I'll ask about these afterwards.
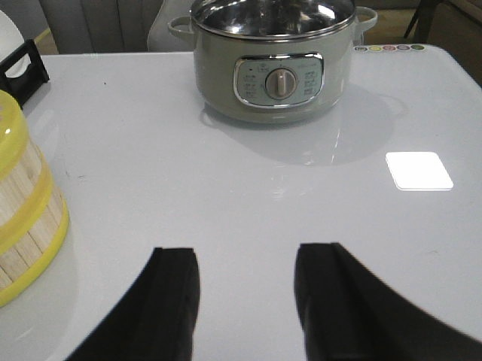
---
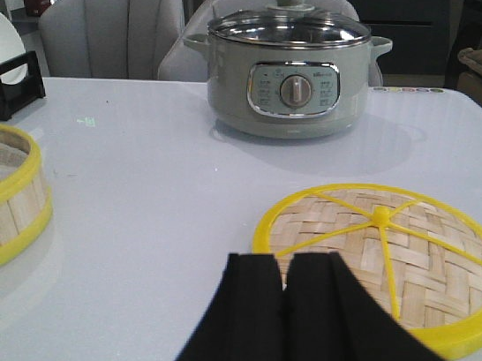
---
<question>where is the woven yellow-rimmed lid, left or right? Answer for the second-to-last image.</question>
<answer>left</answer>
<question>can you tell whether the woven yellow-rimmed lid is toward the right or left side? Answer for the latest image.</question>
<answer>right</answer>
